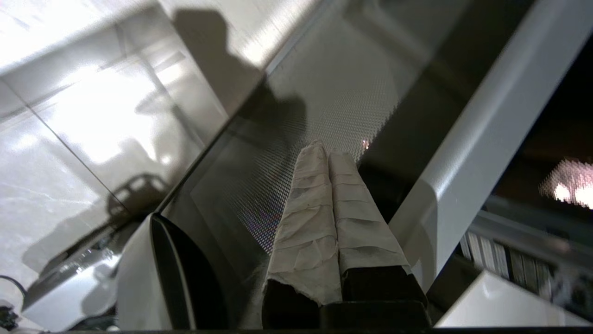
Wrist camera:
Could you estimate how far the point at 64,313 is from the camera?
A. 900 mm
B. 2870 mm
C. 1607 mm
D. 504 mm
A.

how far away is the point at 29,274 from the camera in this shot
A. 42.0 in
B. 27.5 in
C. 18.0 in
A.

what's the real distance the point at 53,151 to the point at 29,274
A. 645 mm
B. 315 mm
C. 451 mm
C.

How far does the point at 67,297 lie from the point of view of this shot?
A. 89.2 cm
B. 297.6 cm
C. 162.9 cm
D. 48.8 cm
A.

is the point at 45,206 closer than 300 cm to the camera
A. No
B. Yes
B.

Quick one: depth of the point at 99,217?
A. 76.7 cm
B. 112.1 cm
B.

